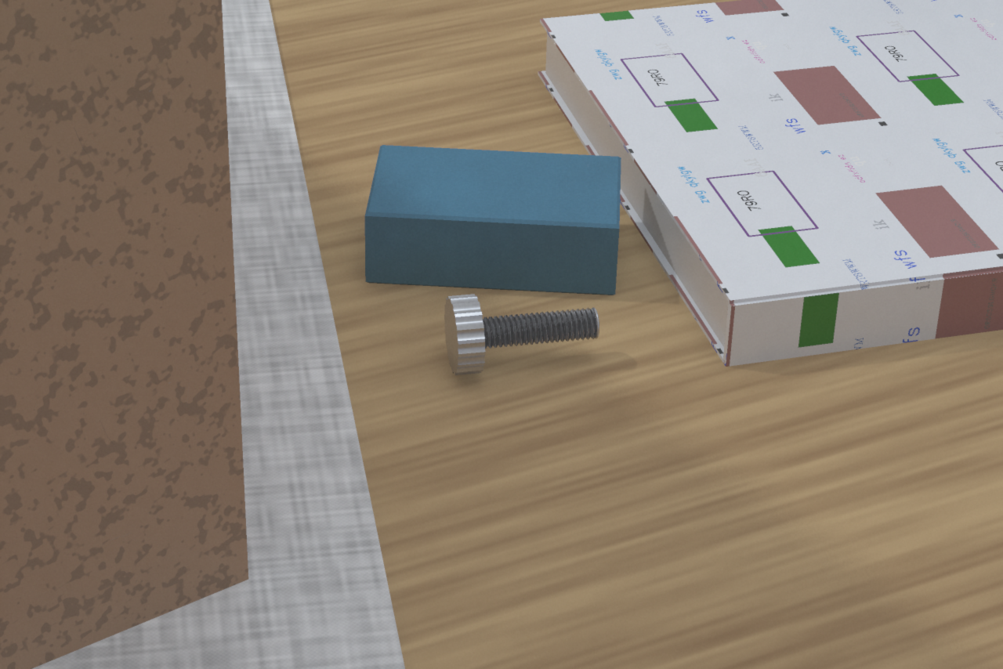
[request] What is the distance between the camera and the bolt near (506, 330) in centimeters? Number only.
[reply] 53.8
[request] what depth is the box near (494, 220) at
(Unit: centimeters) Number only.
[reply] 56.5
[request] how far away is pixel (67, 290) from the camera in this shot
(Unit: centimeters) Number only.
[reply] 40.8
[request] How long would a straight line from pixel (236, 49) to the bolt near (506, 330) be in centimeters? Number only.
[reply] 19.2
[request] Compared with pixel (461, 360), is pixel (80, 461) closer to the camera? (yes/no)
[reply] Yes
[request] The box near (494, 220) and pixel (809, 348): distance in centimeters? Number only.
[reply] 8.6
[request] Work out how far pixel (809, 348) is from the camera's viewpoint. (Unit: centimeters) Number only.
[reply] 55.2
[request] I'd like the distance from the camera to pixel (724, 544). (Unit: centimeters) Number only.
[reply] 48.9
